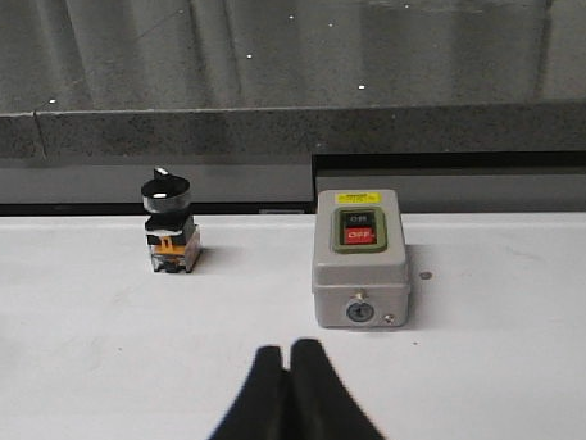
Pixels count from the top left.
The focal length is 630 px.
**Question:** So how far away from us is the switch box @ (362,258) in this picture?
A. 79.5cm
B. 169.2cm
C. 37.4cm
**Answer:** C

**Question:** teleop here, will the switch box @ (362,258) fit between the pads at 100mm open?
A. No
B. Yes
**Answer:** B

